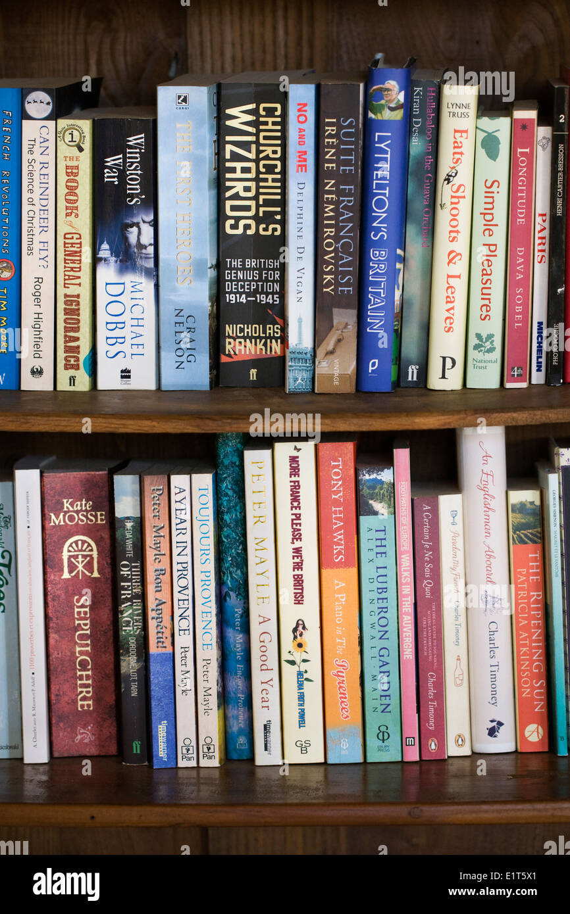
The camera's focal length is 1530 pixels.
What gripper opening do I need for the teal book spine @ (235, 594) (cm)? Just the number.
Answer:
1.6
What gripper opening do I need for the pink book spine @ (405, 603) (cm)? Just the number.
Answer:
0.9
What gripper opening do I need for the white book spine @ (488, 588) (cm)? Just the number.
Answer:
2.9
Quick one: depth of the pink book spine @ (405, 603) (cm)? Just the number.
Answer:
100.2
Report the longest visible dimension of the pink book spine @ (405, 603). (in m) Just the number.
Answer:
0.205
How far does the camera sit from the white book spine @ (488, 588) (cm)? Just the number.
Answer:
101.0
